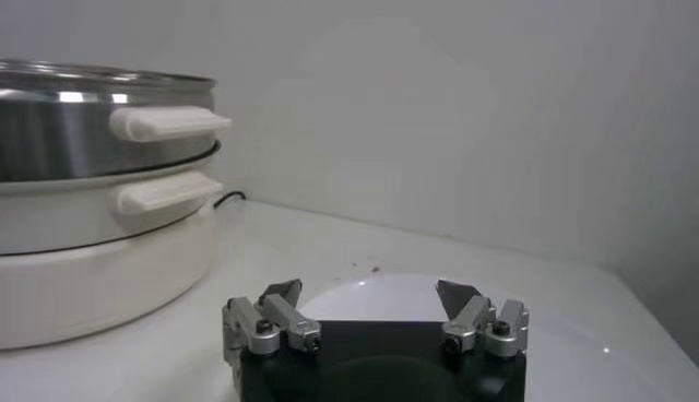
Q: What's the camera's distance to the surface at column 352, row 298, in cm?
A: 38.6 centimetres
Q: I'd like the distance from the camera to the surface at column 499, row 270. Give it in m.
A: 0.512 metres
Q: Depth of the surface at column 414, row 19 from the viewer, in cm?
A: 51.6 centimetres
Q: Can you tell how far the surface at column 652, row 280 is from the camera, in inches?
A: 21.0 inches
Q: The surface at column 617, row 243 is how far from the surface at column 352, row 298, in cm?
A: 42.4 centimetres
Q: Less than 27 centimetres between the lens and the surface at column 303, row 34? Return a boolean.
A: false
